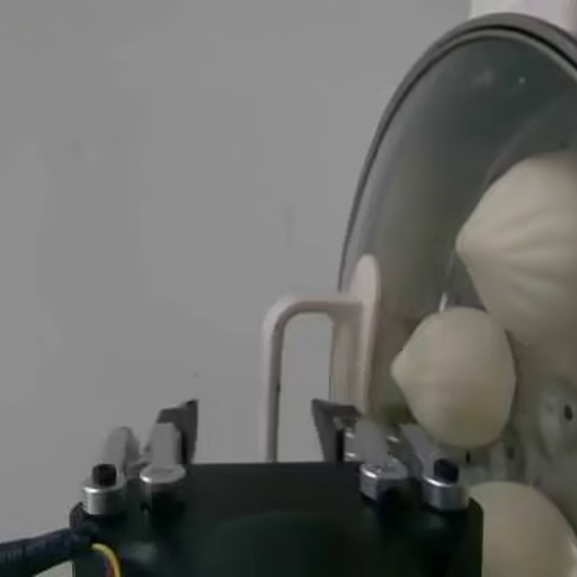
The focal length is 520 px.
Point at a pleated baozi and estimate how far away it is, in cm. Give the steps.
Position in the image: (452, 369)
Opposite edges: (429, 317), (493, 440)
Apparent size = sqrt((493 - 429)^2 + (440 - 317)^2) = 139 px
Actual size: about 7.2 cm
Depth = focal length * actual size / apparent size = 520 * 7.2 / 139 = 26.9 cm
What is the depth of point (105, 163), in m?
0.522
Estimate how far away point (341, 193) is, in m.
0.522
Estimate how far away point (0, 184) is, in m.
0.541
